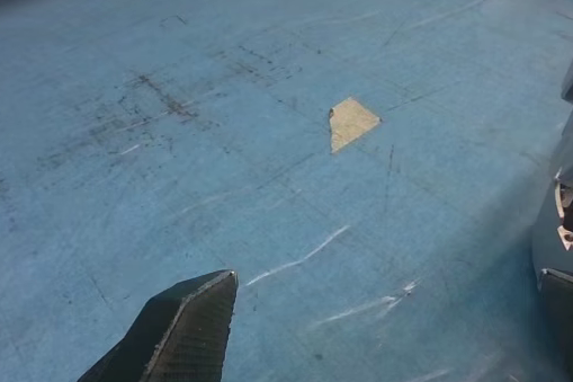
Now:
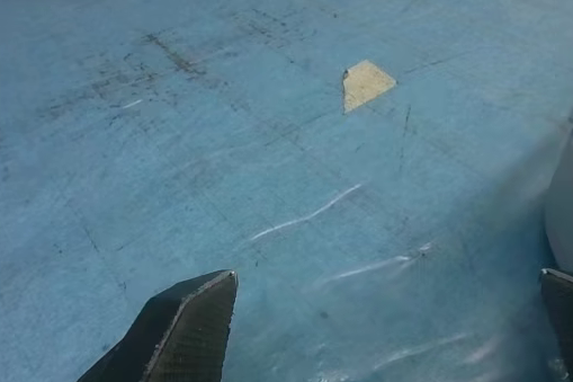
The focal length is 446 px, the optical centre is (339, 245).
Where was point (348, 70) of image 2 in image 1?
[333, 108]
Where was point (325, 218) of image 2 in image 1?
[317, 260]
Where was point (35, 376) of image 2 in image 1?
out of view
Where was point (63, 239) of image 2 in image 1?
[72, 289]
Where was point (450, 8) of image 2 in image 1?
[429, 41]
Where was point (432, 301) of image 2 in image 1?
[418, 339]
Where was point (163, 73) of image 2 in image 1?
[157, 117]
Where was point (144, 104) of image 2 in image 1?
[141, 149]
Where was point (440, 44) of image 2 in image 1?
[420, 79]
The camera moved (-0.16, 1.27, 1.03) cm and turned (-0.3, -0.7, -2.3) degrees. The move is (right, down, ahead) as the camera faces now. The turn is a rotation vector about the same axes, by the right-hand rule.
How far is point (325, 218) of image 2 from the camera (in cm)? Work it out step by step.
Same point in image 1: (317, 260)
Lens distortion: small
Corrected for the turn = (317, 260) rotated by (0.3, 0.7, 2.3) degrees = (322, 257)
Shift in y = 257 - 218 = 39 px
Pixels from centre = 257 - 245 = 12 px
Depth = (focal length * move down - pixels from centre * move ahead) / shift = (446 * 1.27 - 12 * 1.03) / 39 = (566.42 - 12.36) / 39 = 554.06 / 39 = 14.2 cm
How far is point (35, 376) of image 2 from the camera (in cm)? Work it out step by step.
Same point in image 1: out of view, so can't triangulate
Estimated depth ≈ 11.0 cm
